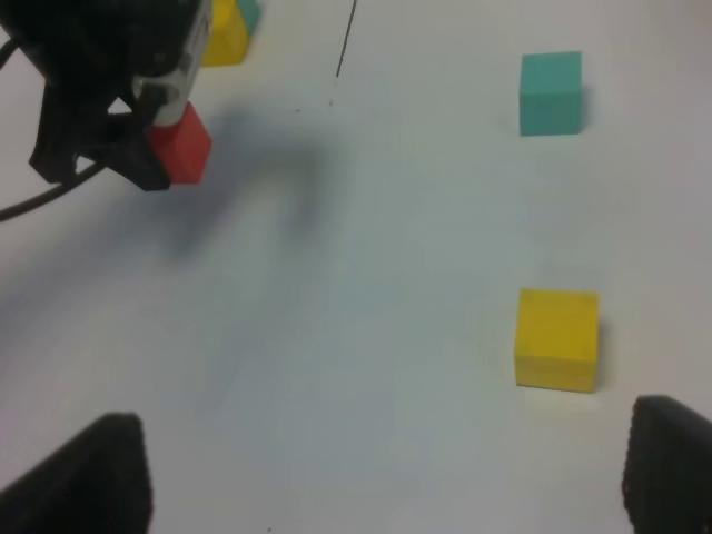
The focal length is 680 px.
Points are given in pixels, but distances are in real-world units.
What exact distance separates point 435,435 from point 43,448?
23.9 cm

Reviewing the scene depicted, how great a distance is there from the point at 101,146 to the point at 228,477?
0.197 metres

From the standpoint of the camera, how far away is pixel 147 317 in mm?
462

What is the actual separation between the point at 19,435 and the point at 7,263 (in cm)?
15.6

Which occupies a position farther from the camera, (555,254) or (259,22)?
(259,22)

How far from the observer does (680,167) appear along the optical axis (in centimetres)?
44.4

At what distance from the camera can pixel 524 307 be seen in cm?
36.5

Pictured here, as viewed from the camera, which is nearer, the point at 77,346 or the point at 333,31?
the point at 77,346

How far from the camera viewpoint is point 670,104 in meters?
0.479

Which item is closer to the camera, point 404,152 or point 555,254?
point 555,254

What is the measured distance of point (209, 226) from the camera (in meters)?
0.502

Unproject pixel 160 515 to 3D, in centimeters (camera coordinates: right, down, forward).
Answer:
(-10.9, 13.6, 37.6)

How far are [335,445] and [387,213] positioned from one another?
17.0 centimetres

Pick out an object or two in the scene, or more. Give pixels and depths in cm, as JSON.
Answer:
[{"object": "building block template", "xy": [227, 37], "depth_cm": 60.0}]

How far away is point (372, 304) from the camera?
43.1 cm

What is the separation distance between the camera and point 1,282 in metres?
0.512

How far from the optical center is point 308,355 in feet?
1.369

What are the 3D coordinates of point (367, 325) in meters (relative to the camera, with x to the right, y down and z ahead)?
(0.006, 0.036, 0.422)
